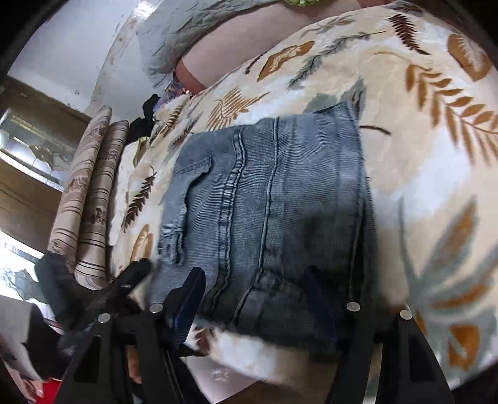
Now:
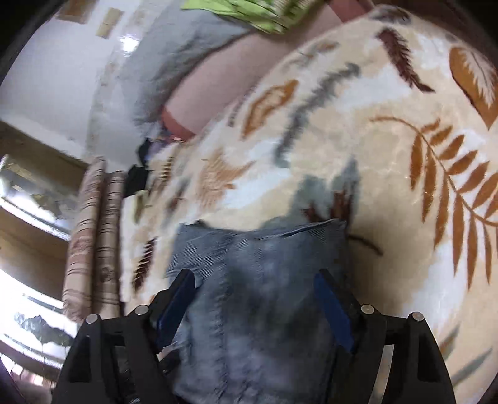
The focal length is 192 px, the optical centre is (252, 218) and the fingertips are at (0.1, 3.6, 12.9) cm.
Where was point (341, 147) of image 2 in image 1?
[350, 75]
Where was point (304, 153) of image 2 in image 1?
[318, 81]
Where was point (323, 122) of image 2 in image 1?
[335, 61]
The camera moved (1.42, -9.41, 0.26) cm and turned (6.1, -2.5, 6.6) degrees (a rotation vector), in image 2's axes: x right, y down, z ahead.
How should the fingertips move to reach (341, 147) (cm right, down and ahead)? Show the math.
In image 1: (350, 75)
Lens distortion: too large to triangulate
Depth by eye: about 16.3 cm
Right of the camera: about 8.7 cm
Down from the camera: about -6.9 cm
From the fingertips = (right, down, depth) - fingertips = (8.7, -6.9, 16.3) - (0.1, 3.6, 12.9) = (8.6, -10.5, 3.4) cm
Between the fingers? no
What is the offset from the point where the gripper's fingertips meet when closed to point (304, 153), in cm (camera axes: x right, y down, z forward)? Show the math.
In image 1: (318, 81)
Lens distortion: too large to triangulate
Depth by eye: about 20.5 cm
Right of the camera: about 6.0 cm
Down from the camera: about -7.4 cm
From the fingertips = (right, down, depth) - fingertips = (6.0, -7.4, 20.5) - (0.1, 3.6, 12.9) = (5.9, -11.0, 7.6) cm
Between the fingers? no
